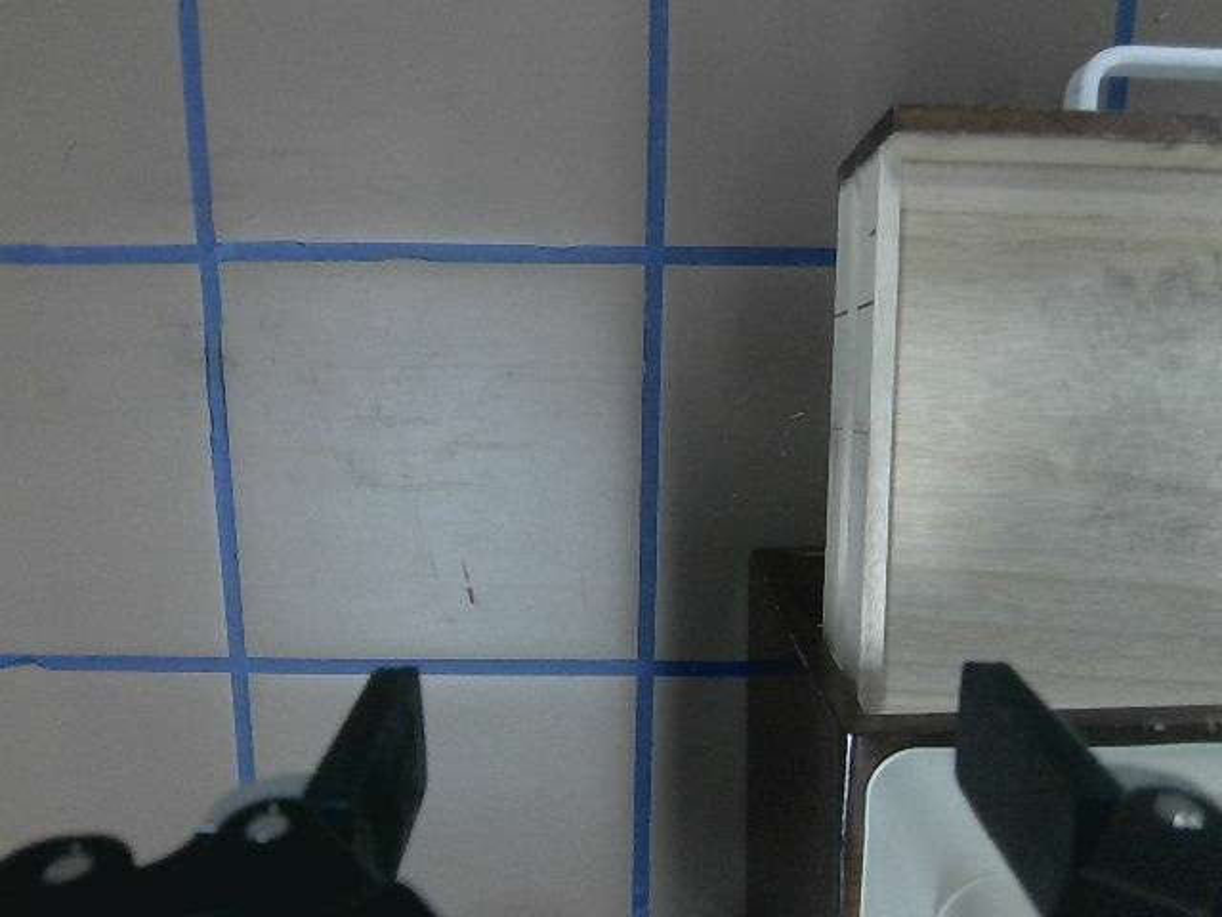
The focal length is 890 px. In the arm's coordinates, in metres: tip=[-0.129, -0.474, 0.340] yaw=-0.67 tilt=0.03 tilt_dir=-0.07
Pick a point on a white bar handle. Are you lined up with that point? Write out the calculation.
White bar handle: at (1152, 62)
Going straight down, the gripper lands at: (646, 409)
Error right in the picture ≈ 0.191 m
Error up in the picture ≈ 0.147 m
Picture right, in the arm's axes = (cos(yaw), sin(yaw)) = (cos(-0.67), sin(-0.67)) = (0.784, -0.621)
Picture up, in the arm's axes = (-sin(yaw), cos(yaw)) = (0.621, 0.784)
Move = error right × picture right + error up × picture up = 0.191 × (0.784, -0.621) + 0.147 × (0.621, 0.784) = (0.241, -0.003) m
Goal = tip + move = (-0.129, -0.474) + (0.241, -0.003) = (0.112, -0.477) m
Distance to move = √(0.241² + (-0.003)²) = 0.241 m
Lined up (within 0.02 m)? 0.241 ≥ 0.02, so no
